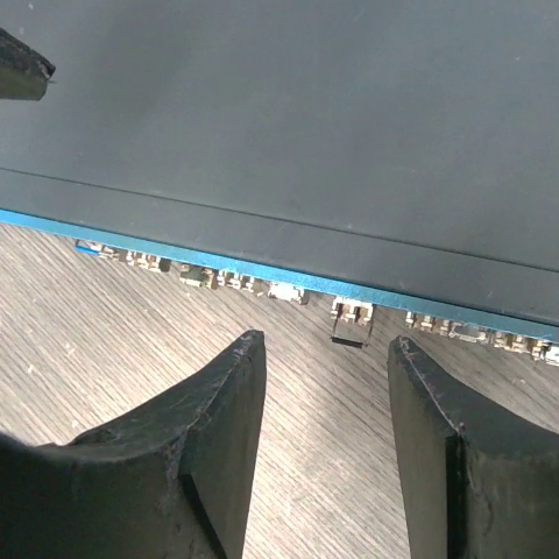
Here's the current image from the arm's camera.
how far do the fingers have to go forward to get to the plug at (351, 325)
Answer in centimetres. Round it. 2 cm
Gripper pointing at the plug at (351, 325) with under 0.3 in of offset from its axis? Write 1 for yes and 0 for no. 0
